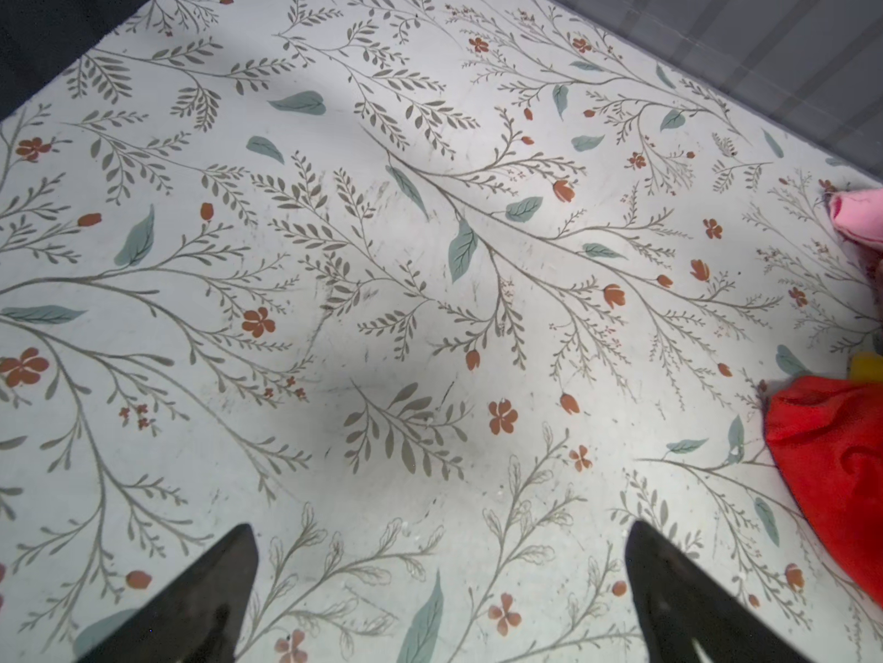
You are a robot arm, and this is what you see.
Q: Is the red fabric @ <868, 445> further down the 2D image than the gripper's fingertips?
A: no
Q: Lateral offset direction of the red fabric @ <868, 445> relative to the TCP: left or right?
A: right
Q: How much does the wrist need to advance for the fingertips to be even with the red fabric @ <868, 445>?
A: roughly 0.093 m
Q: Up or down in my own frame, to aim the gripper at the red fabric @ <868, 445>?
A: down
